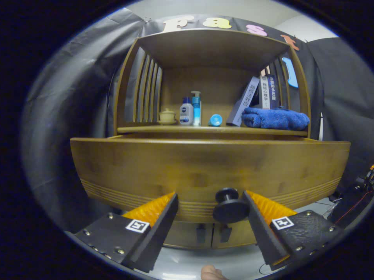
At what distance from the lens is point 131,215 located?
0.085 m

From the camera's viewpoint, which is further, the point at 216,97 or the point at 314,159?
the point at 216,97

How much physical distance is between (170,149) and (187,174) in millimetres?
37

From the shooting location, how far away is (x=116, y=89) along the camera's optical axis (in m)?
0.284

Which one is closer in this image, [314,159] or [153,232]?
[153,232]

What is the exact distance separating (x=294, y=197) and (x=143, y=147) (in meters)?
0.221

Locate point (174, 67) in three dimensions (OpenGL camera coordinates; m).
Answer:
(-0.085, 0.453, -0.596)

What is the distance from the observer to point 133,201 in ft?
0.495

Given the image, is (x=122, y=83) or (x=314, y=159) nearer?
(x=314, y=159)

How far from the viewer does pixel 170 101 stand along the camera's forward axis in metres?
0.631

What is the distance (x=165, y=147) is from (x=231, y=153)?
0.228 feet

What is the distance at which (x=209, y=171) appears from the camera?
131 millimetres

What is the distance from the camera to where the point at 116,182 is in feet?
0.498

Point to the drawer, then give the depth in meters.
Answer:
(207, 171), 0.131 meters

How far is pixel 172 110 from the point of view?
25.00 inches

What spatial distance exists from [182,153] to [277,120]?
0.846ft

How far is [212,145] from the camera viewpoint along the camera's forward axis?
0.414ft

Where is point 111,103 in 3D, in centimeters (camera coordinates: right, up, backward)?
(-47.1, 25.3, -65.1)
